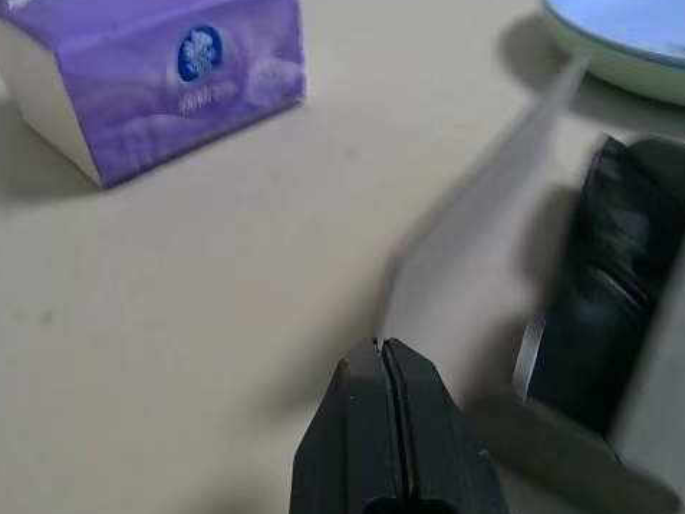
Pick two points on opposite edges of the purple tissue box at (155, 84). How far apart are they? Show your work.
True span ≈ 14.2 cm
Opposite edges: (6, 84), (305, 84)
Apparent span = 305 - 6 = 299 px
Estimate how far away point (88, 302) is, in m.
0.21
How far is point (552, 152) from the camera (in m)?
0.27
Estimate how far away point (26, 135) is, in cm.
28.4
